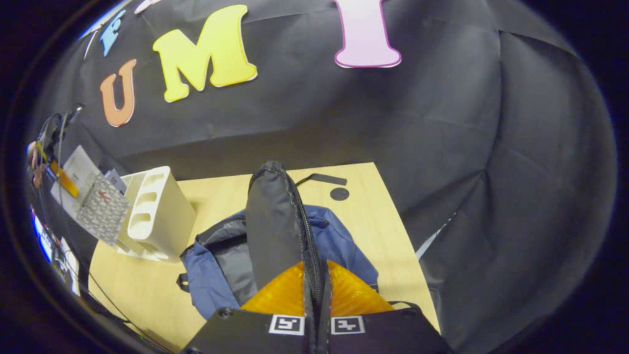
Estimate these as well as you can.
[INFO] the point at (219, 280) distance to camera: 34.5 cm
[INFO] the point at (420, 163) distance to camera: 64.5 cm
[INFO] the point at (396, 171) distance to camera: 69.0 cm
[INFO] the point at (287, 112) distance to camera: 56.4 cm
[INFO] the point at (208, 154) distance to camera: 66.9 cm
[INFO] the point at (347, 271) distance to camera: 11.9 cm
